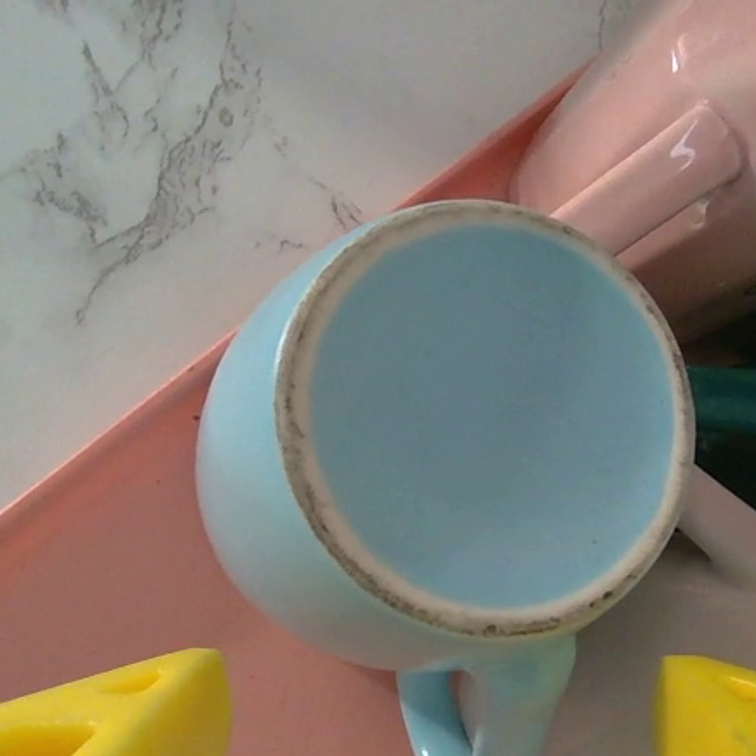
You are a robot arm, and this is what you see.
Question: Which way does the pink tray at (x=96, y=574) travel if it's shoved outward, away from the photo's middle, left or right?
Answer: Left

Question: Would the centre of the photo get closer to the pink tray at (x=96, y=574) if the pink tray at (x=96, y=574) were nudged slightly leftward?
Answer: No

